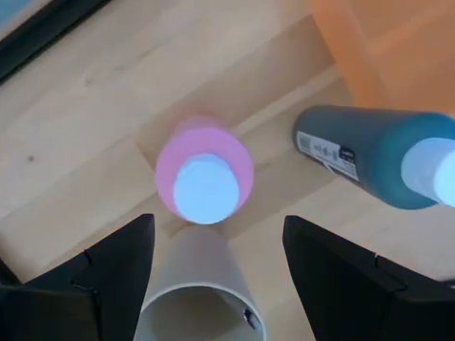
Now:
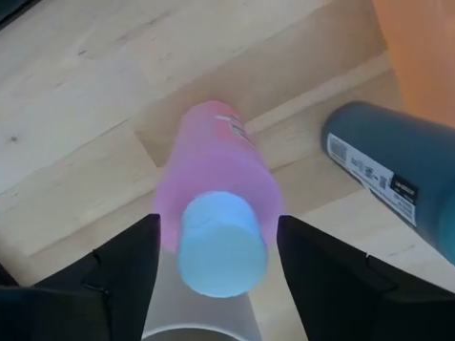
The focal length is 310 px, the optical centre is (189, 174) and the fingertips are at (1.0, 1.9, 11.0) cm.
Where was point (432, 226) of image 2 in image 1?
[367, 176]
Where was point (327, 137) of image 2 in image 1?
[296, 135]
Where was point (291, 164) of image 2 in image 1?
[271, 163]
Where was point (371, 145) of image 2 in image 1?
[325, 131]
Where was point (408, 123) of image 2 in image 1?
[350, 110]
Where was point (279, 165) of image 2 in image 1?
[261, 163]
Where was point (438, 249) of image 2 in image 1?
[375, 195]
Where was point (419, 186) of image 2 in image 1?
[355, 149]
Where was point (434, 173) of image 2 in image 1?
[363, 137]
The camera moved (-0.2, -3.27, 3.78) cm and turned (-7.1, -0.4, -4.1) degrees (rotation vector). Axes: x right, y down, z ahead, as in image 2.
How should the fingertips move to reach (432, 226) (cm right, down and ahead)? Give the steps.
Match in image 1: (367, 176)
Lens distortion: small
Without the rotation = (367, 176) rotated by (7.1, 0.4, 4.1) degrees = (371, 150)
Disparity in y = 150 - 226 = -76 px
Pixels from centre = 150 - 174 = -24 px
Depth = (focal length × move down - pixels from centre × move ahead) / disparity = (310 × (-3.27) - (-24) × 3.78) / (-76) = (-1013.7 - (-90.72)) / (-76) = -922.98 / (-76) = 12.1 cm
Right of the camera = (x - centre x) × depth / focal length = (432 - 189) × 12.1 / 310 = 9.5 cm
Down from the camera = (y - centre y) × depth / focal length = (226 - 174) × 12.1 / 310 = 2.0 cm
Offset = (right, down, depth) - fingertips = (9.5, 2.0, 12.1) - (1.0, 1.9, 11.0) = (8.5, 0.1, 1.1) cm
Between the fingers? no
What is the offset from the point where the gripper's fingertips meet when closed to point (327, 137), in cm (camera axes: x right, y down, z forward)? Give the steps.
Match in image 1: (296, 135)
Lens distortion: small
Without the rotation = (296, 135) rotated by (7.1, 0.4, 4.1) degrees = (305, 103)
Disparity in y = 103 - 137 = -34 px
Pixels from centre = 103 - 174 = -71 px
Depth = (focal length × move down - pixels from centre × move ahead) / disparity = (310 × (-3.27) - (-71) × 3.78) / (-34) = (-1013.7 - (-268.38)) / (-34) = -745.32 / (-34) = 21.9 cm
Right of the camera = (x - centre x) × depth / focal length = (327 - 189) × 21.9 / 310 = 9.7 cm
Down from the camera = (y - centre y) × depth / focal length = (137 - 174) × 21.9 / 310 = -2.6 cm
Offset = (right, down, depth) - fingertips = (9.7, -2.6, 21.9) - (1.0, 1.9, 11.0) = (8.7, -4.5, 10.9) cm
Between the fingers? no
